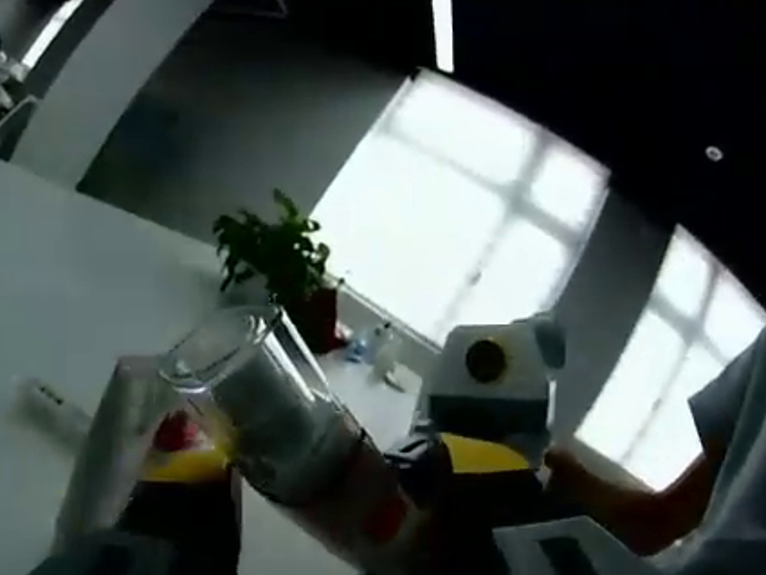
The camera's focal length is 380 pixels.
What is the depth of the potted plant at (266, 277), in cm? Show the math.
Real size ≈ 31.4 cm
Opposite edges: (221, 285), (324, 267)
Apparent size = √((324 − 221)² + (285 − 267)²) = 105 px
Depth = focal length × real size ÷ apparent size = 380 × 31.4 ÷ 105 = 113.6 cm
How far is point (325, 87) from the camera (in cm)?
283.9
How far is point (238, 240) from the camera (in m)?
1.097
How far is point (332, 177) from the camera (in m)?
2.717
